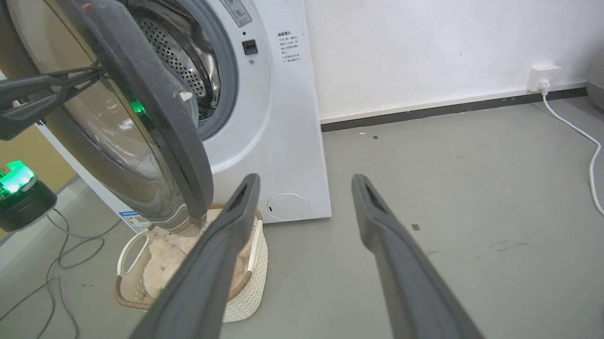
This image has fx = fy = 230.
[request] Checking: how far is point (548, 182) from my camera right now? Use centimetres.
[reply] Around 62.1 cm.
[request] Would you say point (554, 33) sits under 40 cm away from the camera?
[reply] No
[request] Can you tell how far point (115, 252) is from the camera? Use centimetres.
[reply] Estimated at 72.1 cm.
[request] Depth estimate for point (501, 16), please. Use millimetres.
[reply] About 757 mm from the camera.
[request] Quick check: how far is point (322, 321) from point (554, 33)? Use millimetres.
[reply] About 1234 mm, straight-line.
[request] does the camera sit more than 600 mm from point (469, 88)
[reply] Yes
